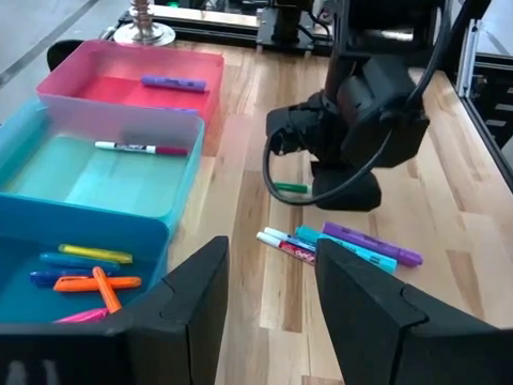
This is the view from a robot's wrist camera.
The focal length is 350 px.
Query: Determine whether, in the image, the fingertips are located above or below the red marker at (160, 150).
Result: below
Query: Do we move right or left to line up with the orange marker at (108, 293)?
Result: left
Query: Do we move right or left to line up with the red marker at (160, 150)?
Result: left
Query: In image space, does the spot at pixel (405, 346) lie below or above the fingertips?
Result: below
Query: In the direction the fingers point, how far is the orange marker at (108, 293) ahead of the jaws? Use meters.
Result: 0.199 m
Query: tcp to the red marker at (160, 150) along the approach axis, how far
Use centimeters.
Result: 40.5 cm
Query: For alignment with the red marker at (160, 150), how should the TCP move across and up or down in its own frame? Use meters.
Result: left 0.138 m / down 0.056 m
